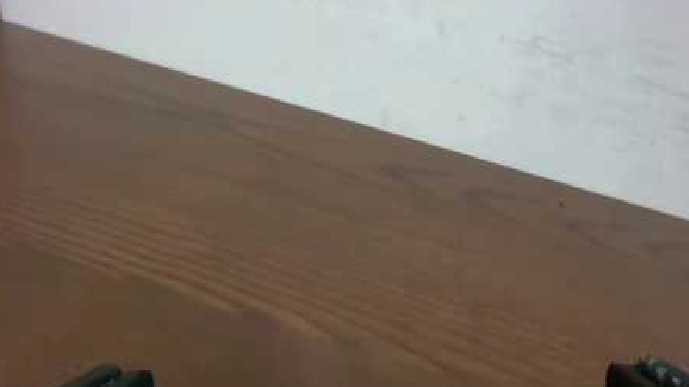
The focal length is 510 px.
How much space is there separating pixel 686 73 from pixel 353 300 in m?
0.445

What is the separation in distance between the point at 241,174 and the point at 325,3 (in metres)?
0.230

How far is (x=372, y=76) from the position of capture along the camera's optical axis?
59.4 centimetres

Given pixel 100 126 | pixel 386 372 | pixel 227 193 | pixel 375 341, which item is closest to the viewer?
pixel 386 372

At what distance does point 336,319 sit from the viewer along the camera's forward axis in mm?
335

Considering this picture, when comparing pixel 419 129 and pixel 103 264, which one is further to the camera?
pixel 419 129

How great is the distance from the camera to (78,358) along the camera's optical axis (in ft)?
0.901

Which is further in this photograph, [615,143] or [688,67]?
[615,143]

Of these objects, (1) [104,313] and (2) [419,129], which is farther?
(2) [419,129]

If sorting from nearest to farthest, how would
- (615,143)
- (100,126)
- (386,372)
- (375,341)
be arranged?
(386,372)
(375,341)
(100,126)
(615,143)

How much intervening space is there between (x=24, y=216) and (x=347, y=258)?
8.96 inches

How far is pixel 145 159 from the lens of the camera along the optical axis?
458 millimetres

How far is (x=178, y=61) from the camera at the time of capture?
25.10 inches

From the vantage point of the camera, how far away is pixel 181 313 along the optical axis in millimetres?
315

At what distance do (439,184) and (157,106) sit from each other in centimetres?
30.7

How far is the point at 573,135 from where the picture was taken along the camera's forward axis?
57.1cm

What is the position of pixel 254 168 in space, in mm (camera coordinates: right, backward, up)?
(-83, -480, 23)

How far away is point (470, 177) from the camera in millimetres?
557

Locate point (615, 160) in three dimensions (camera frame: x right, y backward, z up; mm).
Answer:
(319, -573, 39)

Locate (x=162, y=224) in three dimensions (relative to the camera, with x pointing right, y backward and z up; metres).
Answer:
(-0.134, -0.385, -0.023)

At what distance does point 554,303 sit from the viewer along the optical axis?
1.293 feet

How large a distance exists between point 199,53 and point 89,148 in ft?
0.721

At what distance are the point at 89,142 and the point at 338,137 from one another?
0.800ft
